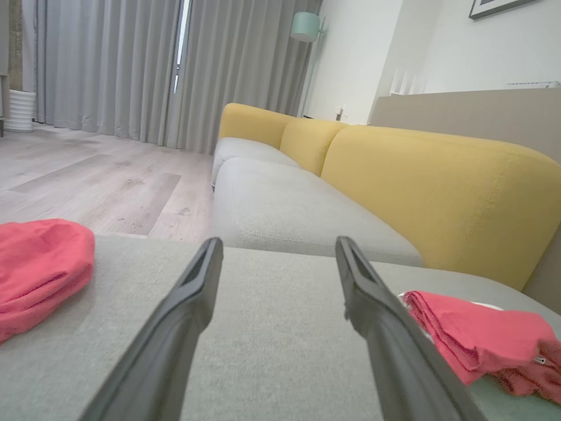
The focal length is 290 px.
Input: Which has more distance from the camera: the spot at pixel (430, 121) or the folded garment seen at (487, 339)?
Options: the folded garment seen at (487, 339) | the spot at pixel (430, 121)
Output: the spot at pixel (430, 121)
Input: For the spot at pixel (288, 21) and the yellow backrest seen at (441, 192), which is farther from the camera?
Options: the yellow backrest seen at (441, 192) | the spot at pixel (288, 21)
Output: the spot at pixel (288, 21)
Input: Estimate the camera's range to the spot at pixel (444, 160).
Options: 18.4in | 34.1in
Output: 34.1in
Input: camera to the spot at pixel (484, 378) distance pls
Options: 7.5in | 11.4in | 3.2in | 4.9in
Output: 11.4in
